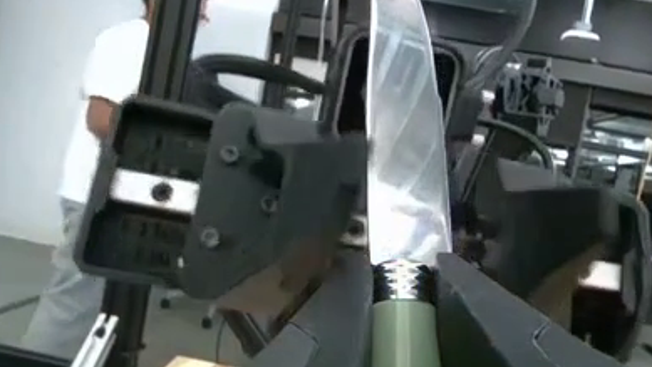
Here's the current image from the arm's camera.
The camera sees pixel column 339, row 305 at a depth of 3.2 inches.
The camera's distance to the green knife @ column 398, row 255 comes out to 3.8 inches.
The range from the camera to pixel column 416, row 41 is 4.8 inches.
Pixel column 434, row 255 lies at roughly 3.9 inches from the camera.
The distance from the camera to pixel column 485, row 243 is 6.7 inches.
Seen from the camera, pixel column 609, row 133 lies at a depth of 159.8 inches.
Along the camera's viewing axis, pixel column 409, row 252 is 3.9 inches out.
